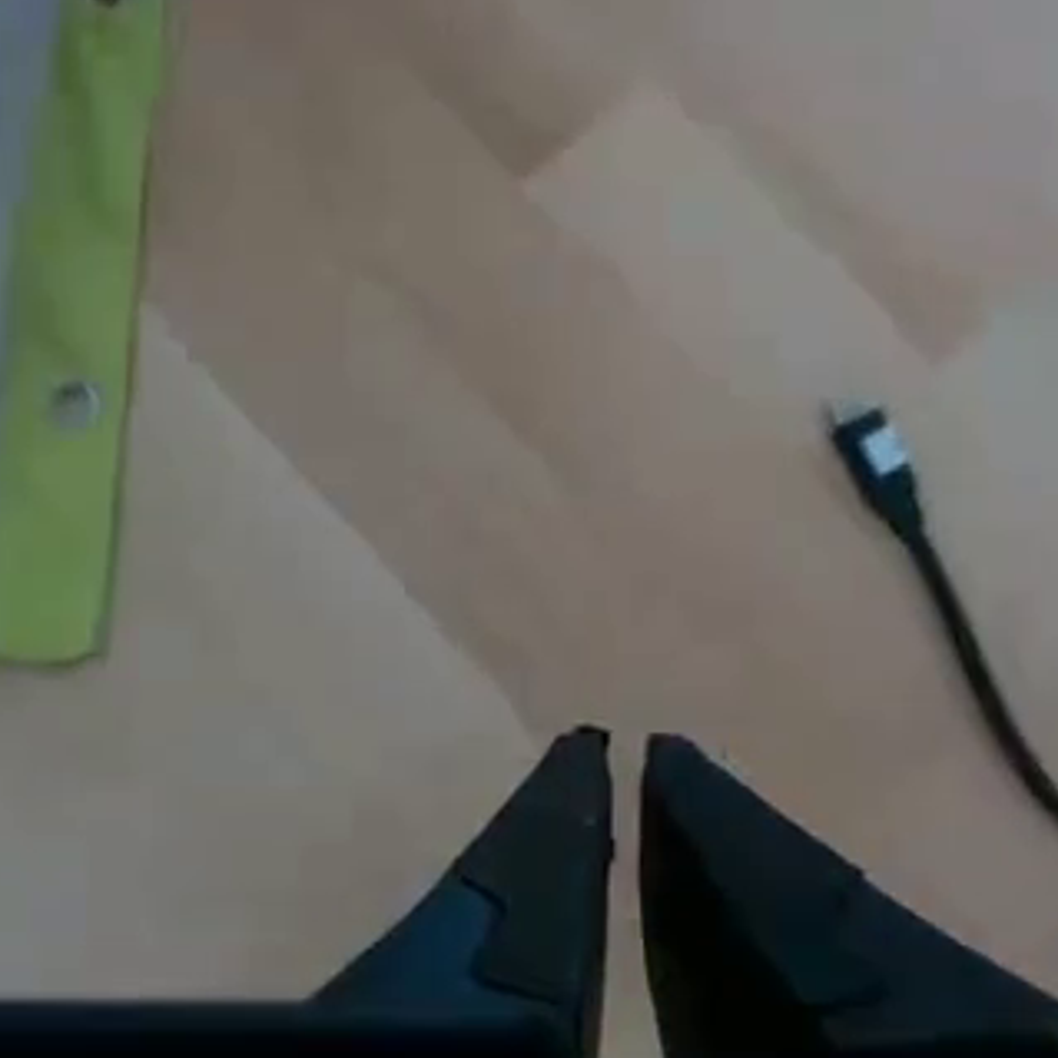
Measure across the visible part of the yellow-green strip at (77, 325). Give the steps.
True span ≈ 2.8 cm
Edge pixels: (8, 318), (133, 331)
Span in pixels = √((133 - 8)² + (331 - 318)²) = 126 px
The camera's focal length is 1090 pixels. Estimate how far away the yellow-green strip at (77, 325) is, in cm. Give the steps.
Depth = focal length · true span / span in pixels = 1090 · 2.8 / 126 = 24.2 cm
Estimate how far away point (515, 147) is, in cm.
25.6
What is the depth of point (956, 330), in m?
0.252
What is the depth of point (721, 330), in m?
0.250
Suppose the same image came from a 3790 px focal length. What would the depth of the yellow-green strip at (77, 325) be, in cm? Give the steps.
Depth = focal length · true span / span in pixels = 3790 · 2.8 / 126 = 84.2 cm
